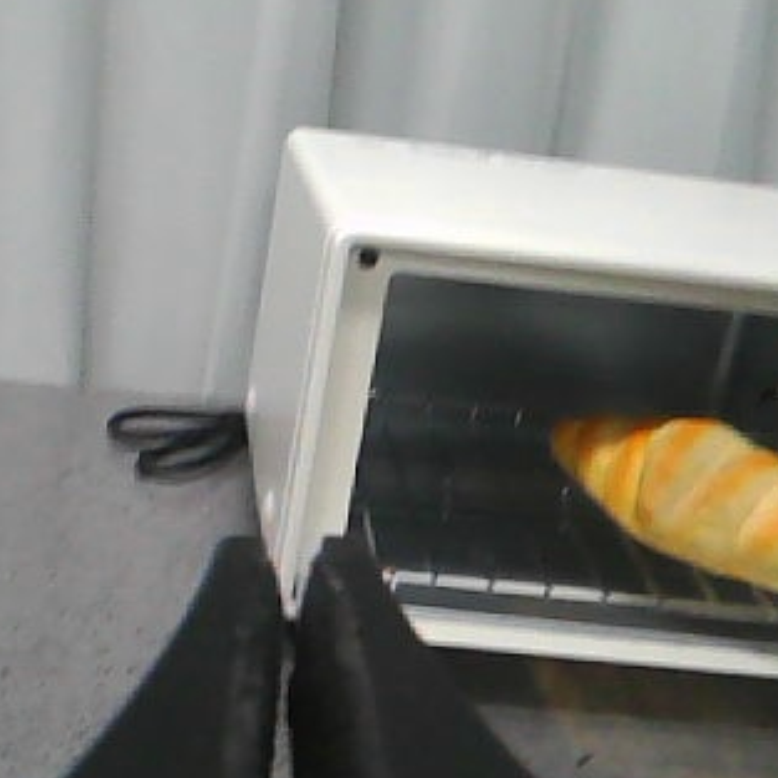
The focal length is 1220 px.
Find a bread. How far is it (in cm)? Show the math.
Pixel: (697, 490)
Edges: (708, 570), (757, 448)
Apparent span = √((757 − 708)² + (570 − 448)²) = 131 px
True span ≈ 5.3 cm
Distance = focal length × true span / apparent span = 1220 × 5.3 / 131 = 49.4 cm
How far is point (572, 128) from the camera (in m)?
0.794
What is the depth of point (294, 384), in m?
0.523
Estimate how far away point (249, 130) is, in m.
0.736
